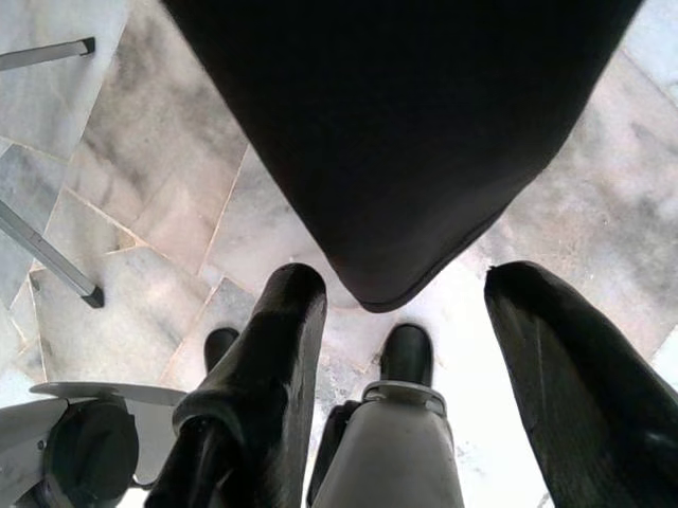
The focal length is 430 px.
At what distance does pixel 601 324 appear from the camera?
0.071 m

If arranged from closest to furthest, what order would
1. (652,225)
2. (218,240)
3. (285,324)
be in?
(285,324) → (652,225) → (218,240)

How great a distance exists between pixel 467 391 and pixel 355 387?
0.529 ft

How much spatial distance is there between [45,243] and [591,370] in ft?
2.738

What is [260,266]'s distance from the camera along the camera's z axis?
67.3 centimetres

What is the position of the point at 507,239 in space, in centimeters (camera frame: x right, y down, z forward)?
(24.0, -1.5, 60.7)

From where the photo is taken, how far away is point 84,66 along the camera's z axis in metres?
0.764

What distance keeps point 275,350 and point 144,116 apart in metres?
0.781

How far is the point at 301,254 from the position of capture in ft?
2.164

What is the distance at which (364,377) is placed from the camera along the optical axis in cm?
63.3

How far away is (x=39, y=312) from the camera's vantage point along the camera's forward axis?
75.3cm

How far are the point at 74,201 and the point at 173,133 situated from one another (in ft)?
0.725

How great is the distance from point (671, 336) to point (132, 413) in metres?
0.650

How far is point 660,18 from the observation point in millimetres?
591

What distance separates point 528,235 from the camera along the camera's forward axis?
0.603 meters

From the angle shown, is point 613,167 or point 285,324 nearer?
point 285,324

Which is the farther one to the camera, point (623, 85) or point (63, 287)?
point (63, 287)

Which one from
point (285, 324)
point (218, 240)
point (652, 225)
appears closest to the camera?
point (285, 324)

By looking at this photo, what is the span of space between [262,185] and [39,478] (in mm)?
478

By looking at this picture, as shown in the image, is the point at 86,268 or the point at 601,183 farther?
the point at 86,268

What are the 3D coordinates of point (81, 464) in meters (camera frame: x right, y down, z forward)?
(-0.187, 0.154, 0.306)

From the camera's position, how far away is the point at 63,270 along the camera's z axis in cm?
69.1

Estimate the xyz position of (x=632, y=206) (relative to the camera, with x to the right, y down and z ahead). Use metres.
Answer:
(0.401, -0.059, 0.580)
